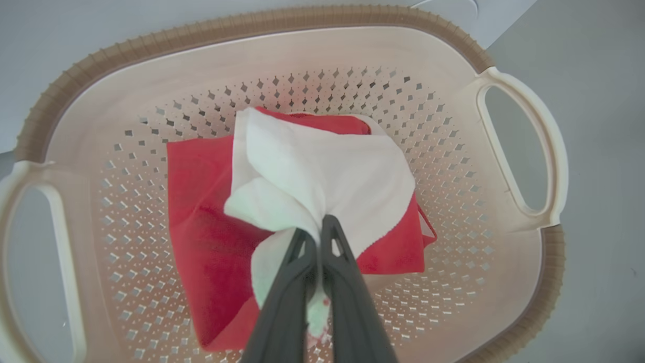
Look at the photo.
Let me know whether the spot at pixel (421, 298) is farther from the camera than 400 millimetres. Return a boolean. False
Say the depth of the basket @ (254, 20). [mm] 162 millimetres
Is the spot at pixel (411, 342) less than 120 millimetres out from the lens? Return a boolean. False
From where this photo was taken, how far away is the spot at pixel (50, 306)? [mm] 238 millimetres
Depth to the spot at pixel (566, 289), please. [mm] 319 millimetres
How far are the basket @ (254, 20) and the spot at pixel (388, 311) from each other? [mm] 250 millimetres
How far is the spot at pixel (134, 252) from me, looking through this camera? [mm] 174 millimetres
Camera distance of the spot at pixel (388, 311)? [mm] 224 millimetres
